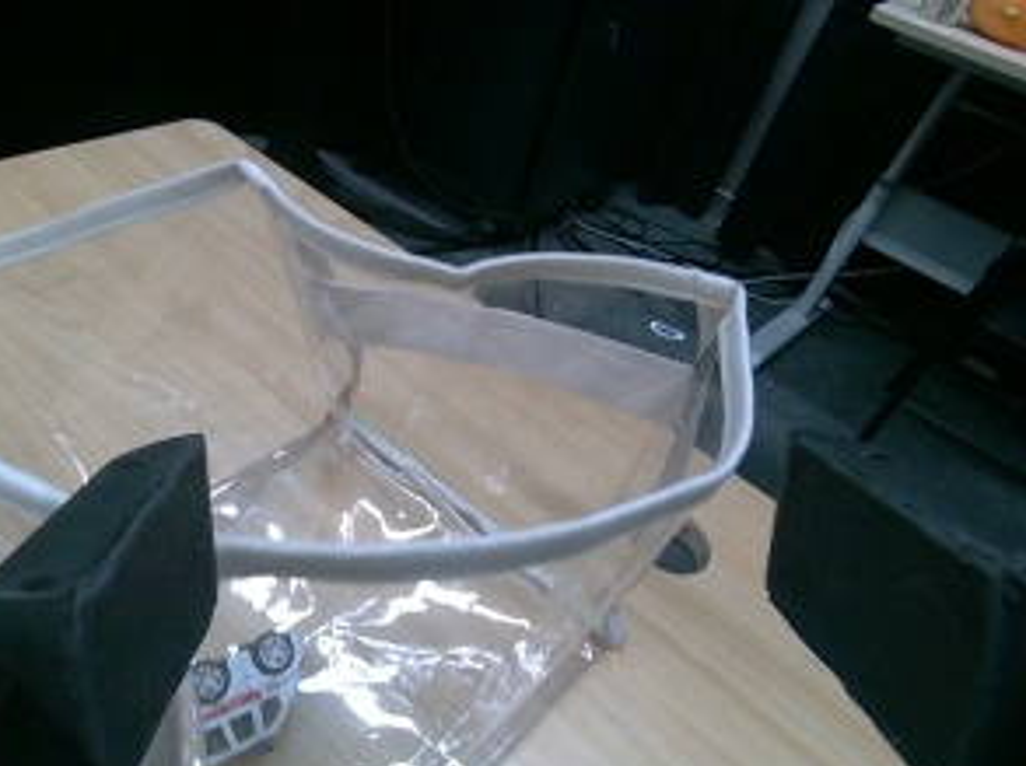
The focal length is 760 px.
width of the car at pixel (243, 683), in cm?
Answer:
3.7 cm
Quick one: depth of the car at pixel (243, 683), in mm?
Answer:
287 mm
